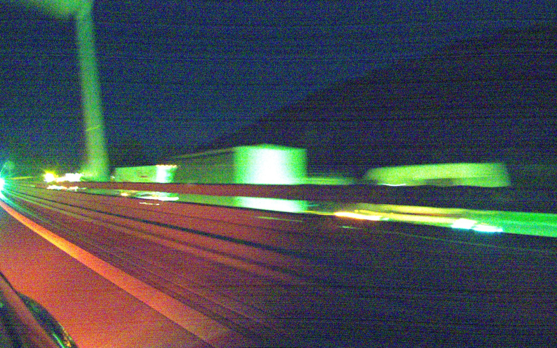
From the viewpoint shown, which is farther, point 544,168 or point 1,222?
point 544,168

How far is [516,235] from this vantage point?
5.84 feet

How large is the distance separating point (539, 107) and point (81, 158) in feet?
286

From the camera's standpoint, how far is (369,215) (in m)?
2.52

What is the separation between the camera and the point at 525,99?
64933mm

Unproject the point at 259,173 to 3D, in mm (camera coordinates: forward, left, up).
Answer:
(9906, 495, -31)

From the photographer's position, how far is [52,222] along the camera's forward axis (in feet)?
32.6

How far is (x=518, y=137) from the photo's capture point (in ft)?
206

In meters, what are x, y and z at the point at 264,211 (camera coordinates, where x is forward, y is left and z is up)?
(9.91, 0.32, -1.29)

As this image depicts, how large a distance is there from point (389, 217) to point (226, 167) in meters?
8.55

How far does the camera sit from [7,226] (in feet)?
30.9

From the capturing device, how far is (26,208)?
1482 cm

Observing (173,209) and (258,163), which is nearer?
(258,163)

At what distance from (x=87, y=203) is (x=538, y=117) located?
8402 cm

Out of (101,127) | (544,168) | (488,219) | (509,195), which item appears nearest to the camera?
(509,195)

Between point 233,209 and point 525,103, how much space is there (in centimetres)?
7966

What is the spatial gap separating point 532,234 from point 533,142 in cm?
7927

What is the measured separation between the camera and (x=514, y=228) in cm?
183

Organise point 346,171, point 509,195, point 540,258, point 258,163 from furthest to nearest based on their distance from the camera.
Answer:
point 346,171 → point 258,163 → point 509,195 → point 540,258

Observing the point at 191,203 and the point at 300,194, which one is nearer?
the point at 300,194

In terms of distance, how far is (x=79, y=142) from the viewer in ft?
36.1

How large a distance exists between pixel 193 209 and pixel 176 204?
1284mm

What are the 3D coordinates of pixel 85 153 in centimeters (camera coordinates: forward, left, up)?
(1067, 697, 69)
